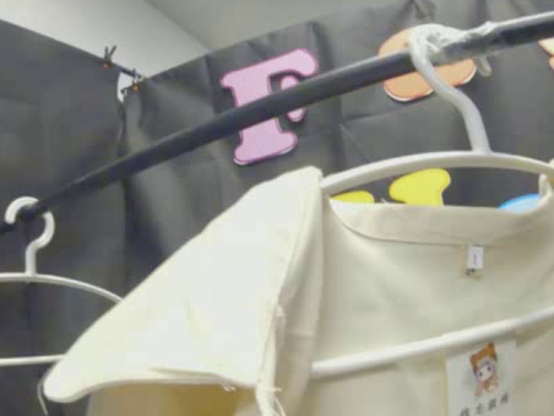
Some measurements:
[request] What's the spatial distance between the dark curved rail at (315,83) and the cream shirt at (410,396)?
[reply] 21.8 centimetres
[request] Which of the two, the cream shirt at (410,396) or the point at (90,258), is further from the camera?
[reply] the point at (90,258)
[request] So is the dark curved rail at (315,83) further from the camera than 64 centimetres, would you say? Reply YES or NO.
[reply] NO
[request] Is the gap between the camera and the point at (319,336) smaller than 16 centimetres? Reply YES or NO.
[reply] NO
